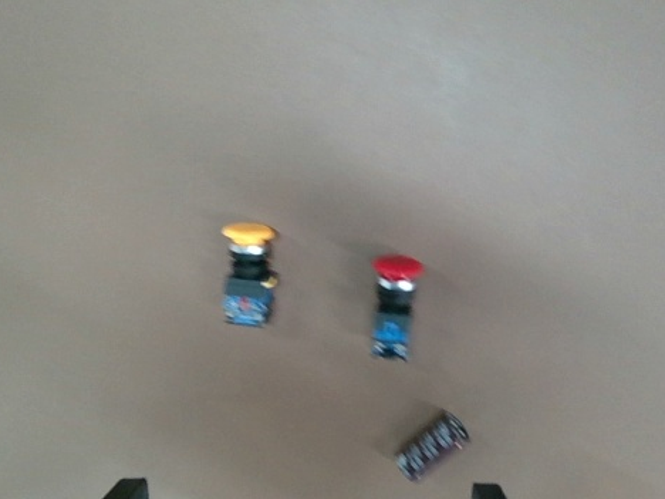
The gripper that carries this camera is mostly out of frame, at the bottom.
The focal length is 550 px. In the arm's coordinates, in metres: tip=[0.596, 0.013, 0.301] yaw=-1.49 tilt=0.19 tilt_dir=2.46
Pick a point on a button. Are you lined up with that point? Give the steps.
Button: at (395, 302)
Spot straight below the gripper: (379, 286)
Offset right in the image ≈ 0.012 m
Offset up in the image ≈ -0.013 m
Image right, in the arm's axes = (cos(yaw), sin(yaw)) = (cos(-1.49), sin(-1.49)) = (0.081, -0.997)
Image up, in the arm's axes = (-sin(yaw), cos(yaw)) = (0.997, 0.081)
Move = offset right × image right + offset up × image up = 0.012 × (0.081, -0.997) + (-0.013) × (0.997, 0.081) = (-0.012, -0.013) m
Goal = tip + move = (0.596, 0.013) + (-0.012, -0.013) = (0.584, 0.000) m
Length of the move = √((-0.012)² + (-0.013)²) = 0.018 m
Lined up (within 0.02 m)? 0.018 < 0.02, so yes
